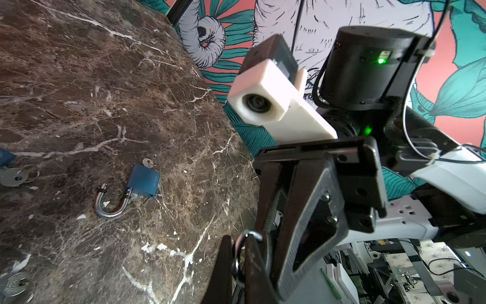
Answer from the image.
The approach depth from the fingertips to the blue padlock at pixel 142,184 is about 6.1 inches.
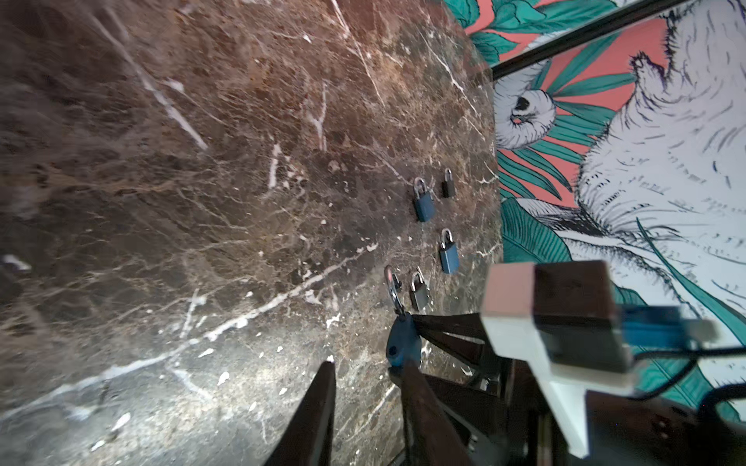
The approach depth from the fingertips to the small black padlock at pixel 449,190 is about 15.1 inches.
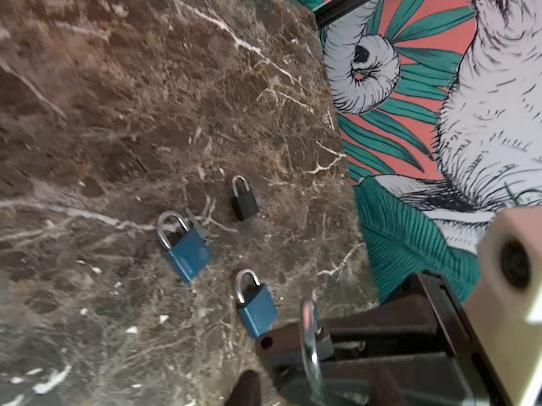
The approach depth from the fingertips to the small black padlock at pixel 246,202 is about 11.6 inches.
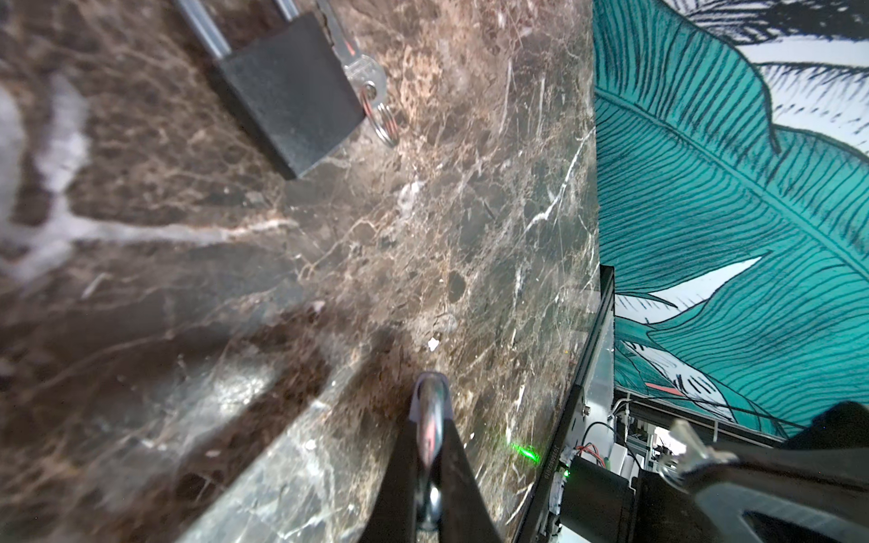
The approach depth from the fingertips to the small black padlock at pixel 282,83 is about 1.0 inches.
